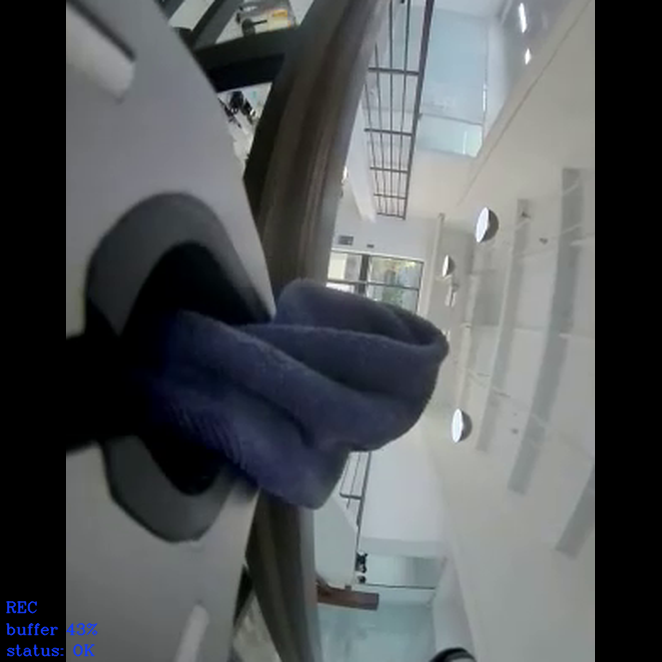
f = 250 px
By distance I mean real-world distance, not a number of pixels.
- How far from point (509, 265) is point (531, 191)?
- About 137 centimetres.
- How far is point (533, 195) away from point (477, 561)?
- 539 centimetres
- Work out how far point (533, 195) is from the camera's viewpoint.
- Its depth is about 325 centimetres.
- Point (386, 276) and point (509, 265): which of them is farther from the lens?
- The more distant is point (386, 276).
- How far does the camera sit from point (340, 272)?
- It's roughly 682 centimetres from the lens.
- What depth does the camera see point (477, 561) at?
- 166 centimetres.
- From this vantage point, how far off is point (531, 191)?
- Estimated at 321 centimetres.
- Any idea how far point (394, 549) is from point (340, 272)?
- They're about 612 centimetres apart.
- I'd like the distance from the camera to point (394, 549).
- Looks like 228 centimetres.
